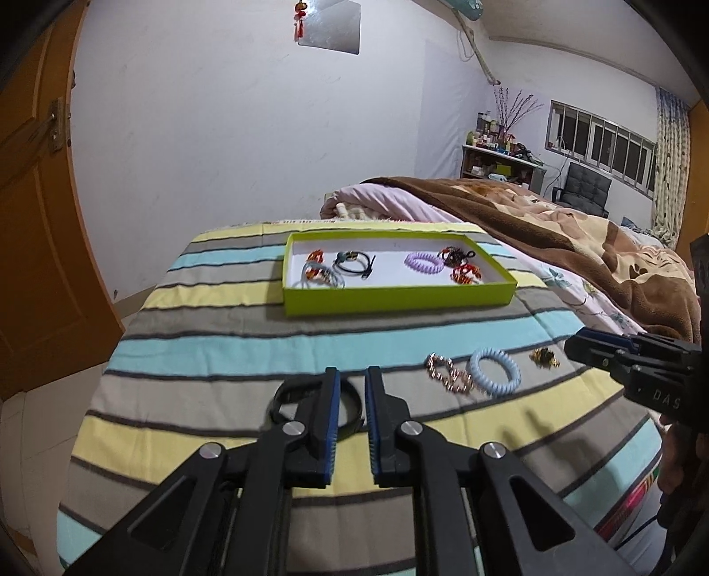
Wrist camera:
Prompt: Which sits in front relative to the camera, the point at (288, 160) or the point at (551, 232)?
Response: the point at (551, 232)

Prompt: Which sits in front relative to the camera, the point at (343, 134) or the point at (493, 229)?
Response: the point at (493, 229)

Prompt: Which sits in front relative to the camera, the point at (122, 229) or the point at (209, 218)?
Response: the point at (122, 229)

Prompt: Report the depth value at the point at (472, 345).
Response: about 25.0 centimetres

